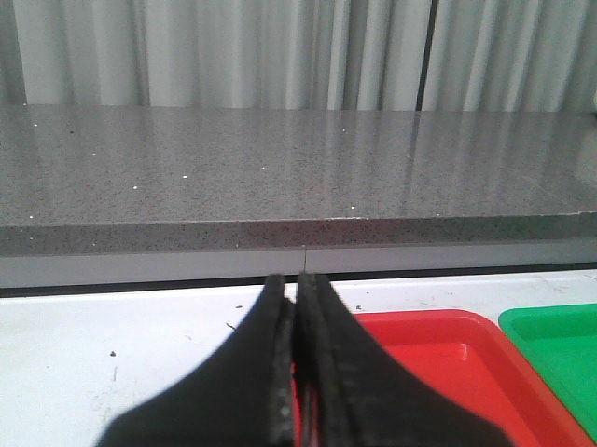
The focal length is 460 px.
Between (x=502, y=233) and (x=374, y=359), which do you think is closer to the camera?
(x=374, y=359)

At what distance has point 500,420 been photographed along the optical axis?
415 millimetres

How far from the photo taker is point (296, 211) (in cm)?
59.5

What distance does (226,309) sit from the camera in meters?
0.554

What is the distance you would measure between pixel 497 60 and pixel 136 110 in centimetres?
94.6

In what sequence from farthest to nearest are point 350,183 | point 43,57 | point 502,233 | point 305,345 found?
point 43,57 > point 350,183 > point 502,233 > point 305,345

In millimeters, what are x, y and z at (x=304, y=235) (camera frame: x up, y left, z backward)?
(-41, -7, -584)

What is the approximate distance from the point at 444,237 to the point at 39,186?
21.92 inches

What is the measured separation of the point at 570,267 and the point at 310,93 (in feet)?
2.484

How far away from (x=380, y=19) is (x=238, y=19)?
0.351 metres

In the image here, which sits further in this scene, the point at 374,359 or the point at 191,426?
the point at 374,359

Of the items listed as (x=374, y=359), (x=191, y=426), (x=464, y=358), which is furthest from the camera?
(x=464, y=358)

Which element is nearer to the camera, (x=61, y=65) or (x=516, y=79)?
(x=61, y=65)

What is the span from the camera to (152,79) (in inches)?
44.22

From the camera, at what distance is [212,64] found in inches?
45.26

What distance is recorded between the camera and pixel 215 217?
22.44 inches

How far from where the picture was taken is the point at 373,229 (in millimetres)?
594

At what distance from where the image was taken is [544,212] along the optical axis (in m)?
0.625

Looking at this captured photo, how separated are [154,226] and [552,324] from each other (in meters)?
0.473

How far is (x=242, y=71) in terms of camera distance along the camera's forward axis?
44.89 inches

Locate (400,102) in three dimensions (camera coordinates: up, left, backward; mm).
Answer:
(270, -273, -1236)

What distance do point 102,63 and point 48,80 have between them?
0.131m

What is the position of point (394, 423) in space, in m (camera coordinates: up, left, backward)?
(-0.029, -0.012, -0.061)
